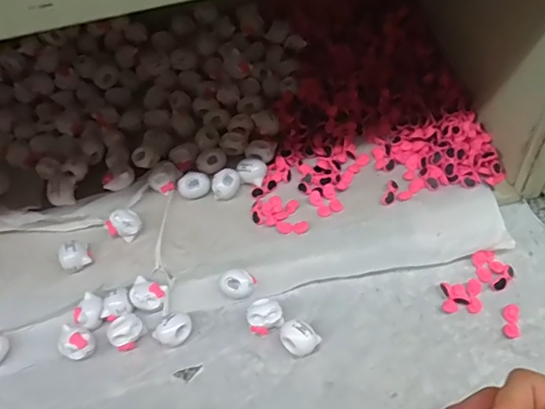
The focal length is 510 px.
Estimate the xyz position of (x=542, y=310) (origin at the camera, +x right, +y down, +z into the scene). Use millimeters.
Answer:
(189, 74, 354)

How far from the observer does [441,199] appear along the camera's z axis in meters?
0.40

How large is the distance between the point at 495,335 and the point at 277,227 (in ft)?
0.57

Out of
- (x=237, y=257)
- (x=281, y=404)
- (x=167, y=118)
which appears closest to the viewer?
(x=281, y=404)

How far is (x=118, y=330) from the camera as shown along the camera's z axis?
360mm

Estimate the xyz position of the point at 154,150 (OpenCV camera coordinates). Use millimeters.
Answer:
(-103, -47, 441)

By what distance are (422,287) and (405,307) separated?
0.071 feet

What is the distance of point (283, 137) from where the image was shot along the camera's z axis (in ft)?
1.45

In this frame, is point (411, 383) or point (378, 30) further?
point (378, 30)

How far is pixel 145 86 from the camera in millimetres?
511

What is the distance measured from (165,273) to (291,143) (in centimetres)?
15.4

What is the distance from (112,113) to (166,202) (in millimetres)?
121

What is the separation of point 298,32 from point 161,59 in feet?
0.47

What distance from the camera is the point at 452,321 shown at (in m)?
0.36

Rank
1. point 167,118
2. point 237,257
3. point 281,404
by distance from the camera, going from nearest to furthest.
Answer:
1. point 281,404
2. point 237,257
3. point 167,118

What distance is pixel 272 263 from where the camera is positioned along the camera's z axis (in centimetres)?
39.1

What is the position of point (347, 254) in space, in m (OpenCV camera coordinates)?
(0.058, 0.039, 0.391)

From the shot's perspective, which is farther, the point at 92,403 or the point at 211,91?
the point at 211,91

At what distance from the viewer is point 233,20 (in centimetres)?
53.6

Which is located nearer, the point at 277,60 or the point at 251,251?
the point at 251,251

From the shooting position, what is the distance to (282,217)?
1.324ft

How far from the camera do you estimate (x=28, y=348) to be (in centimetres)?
37.6

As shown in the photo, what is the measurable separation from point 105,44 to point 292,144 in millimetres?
233
